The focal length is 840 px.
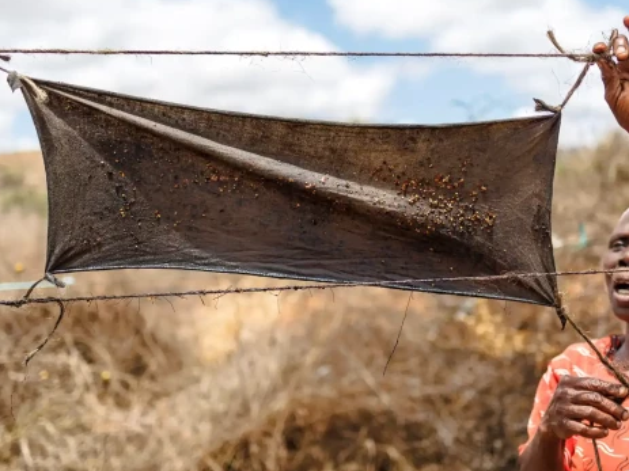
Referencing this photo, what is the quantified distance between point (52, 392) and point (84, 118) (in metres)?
4.60

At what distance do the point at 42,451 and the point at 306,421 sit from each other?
191cm

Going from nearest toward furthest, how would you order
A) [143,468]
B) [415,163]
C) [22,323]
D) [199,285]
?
[415,163]
[143,468]
[22,323]
[199,285]

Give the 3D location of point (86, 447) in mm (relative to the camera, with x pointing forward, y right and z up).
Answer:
(5944, -1599, -1488)

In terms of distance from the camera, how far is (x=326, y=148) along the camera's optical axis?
2.30 m

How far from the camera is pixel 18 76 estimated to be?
7.53ft

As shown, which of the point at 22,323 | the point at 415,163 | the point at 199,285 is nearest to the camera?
the point at 415,163

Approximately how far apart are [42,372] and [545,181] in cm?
523

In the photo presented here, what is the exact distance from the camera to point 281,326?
727 cm

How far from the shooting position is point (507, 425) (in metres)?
6.33

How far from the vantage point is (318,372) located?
679 centimetres

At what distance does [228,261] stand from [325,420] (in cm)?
435

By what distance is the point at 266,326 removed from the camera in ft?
25.3

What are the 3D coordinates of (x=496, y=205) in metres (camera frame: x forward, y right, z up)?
(2.25, 0.49, 0.08)

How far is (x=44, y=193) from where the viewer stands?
23.2m

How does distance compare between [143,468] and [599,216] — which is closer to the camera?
[143,468]

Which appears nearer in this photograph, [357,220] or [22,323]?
[357,220]

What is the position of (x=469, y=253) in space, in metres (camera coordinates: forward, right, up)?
(2.26, 0.42, -0.05)

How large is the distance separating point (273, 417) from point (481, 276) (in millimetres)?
4367

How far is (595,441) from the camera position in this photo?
2145 mm

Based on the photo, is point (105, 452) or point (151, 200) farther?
point (105, 452)

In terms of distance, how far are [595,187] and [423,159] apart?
6195mm

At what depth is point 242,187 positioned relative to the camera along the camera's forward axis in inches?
91.2
